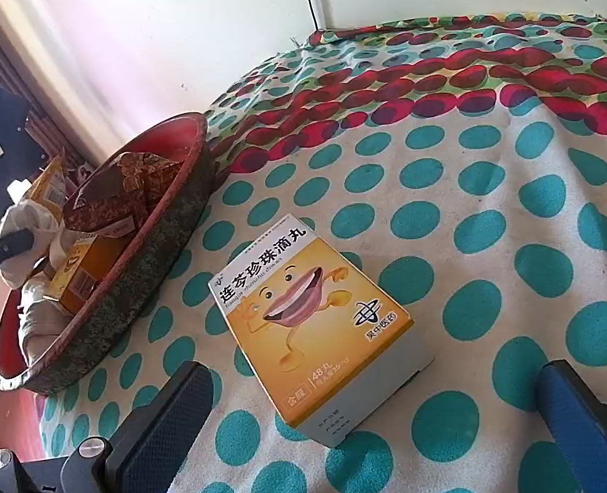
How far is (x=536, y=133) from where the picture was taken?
162 millimetres

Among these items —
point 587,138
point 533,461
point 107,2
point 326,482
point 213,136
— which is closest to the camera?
point 533,461

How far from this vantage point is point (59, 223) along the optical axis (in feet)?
1.17

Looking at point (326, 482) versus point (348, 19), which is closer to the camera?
point (326, 482)

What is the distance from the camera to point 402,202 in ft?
0.61

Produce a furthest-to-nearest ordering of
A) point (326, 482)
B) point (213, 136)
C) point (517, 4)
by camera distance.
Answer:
point (213, 136) > point (517, 4) > point (326, 482)

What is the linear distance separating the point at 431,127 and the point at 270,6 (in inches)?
14.56

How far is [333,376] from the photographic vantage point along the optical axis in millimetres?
108

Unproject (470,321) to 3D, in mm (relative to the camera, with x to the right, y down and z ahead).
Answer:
(59, 27, 126)

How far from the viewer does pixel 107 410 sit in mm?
198

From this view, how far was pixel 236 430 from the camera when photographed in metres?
0.15

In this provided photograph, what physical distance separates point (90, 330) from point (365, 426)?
181 mm

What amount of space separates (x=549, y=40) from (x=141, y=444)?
13.44 inches

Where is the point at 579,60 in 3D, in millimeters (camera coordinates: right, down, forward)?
(184, -133, 192)

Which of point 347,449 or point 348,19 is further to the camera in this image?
point 348,19

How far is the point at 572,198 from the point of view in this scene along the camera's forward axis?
0.13 m

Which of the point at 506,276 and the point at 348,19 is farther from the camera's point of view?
the point at 348,19

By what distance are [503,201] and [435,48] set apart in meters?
0.21

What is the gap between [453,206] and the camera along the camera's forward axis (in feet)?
0.55

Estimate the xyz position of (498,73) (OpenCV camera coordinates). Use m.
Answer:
(0.125, -0.118, 0.215)

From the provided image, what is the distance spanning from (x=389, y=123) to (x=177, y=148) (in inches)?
10.40

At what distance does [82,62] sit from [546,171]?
137.0 cm

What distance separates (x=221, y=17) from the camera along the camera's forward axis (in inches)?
20.64
